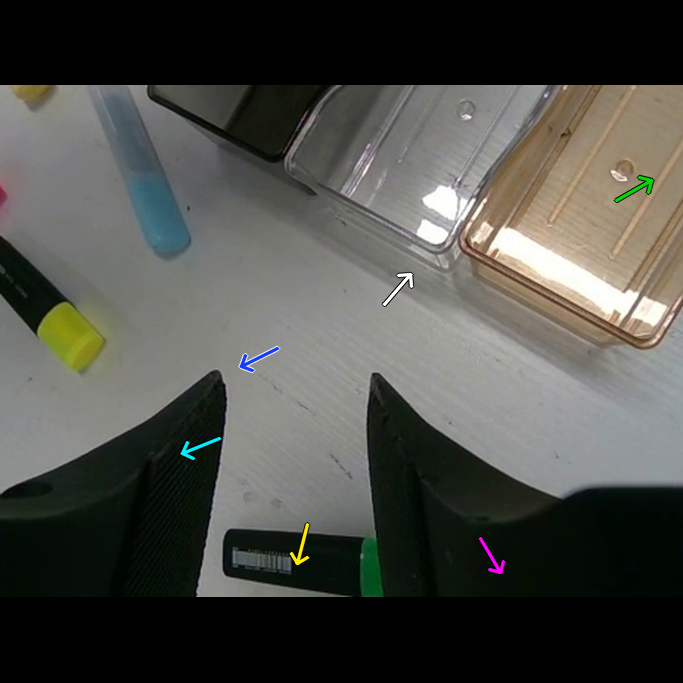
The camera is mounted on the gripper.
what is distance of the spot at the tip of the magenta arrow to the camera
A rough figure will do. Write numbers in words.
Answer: fifty millimetres
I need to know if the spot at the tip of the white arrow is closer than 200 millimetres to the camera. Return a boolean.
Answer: false
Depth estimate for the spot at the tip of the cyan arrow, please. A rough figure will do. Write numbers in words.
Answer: one hundred millimetres
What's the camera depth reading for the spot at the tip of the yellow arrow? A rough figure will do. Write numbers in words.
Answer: two hundred eighty-one millimetres
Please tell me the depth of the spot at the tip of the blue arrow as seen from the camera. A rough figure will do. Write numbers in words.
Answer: three hundred ten millimetres
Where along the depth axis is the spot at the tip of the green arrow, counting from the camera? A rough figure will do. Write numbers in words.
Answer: two hundred sixty-eight millimetres
